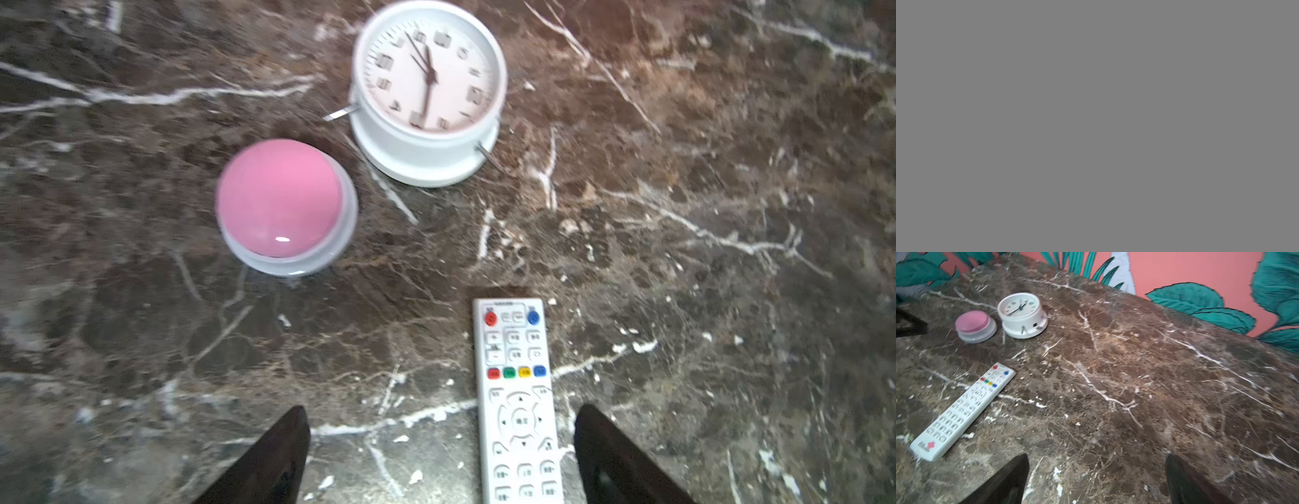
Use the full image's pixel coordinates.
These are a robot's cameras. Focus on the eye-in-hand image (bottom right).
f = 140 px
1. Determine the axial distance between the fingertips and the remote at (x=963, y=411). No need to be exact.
15 centimetres
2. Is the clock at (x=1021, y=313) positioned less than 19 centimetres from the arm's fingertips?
no
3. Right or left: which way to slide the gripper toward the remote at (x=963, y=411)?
left
